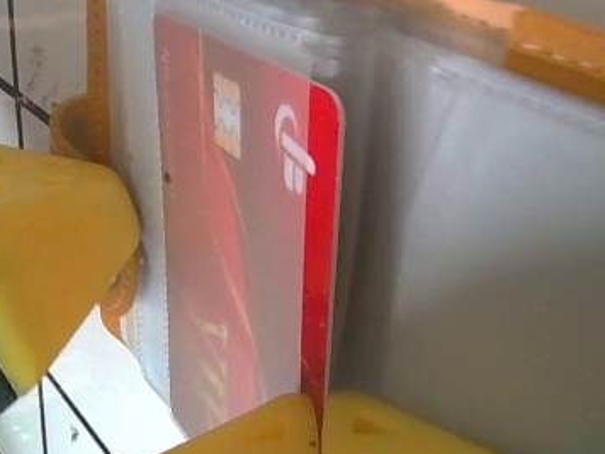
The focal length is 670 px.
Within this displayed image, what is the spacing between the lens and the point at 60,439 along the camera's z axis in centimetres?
24.8

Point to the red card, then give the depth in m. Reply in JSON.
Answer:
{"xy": [245, 228], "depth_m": 0.102}

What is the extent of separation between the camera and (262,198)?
0.096m

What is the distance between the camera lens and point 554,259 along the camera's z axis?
0.076 meters

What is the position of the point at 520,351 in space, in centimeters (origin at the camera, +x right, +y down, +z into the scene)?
(2.7, 1.5, 8.3)

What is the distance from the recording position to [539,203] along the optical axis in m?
0.075

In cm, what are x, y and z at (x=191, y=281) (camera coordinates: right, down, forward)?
(-2.0, 1.0, 12.4)

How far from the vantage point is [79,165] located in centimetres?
13.4

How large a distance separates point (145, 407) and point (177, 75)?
4.12 inches

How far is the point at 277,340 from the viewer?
10.2 cm

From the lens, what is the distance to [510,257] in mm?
80

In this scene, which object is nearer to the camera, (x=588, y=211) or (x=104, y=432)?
(x=588, y=211)

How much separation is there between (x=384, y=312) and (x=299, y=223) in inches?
0.76

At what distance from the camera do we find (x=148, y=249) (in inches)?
5.38

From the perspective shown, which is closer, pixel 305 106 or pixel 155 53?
pixel 305 106

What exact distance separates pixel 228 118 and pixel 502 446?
59 mm

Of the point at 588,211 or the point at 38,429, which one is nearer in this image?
the point at 588,211
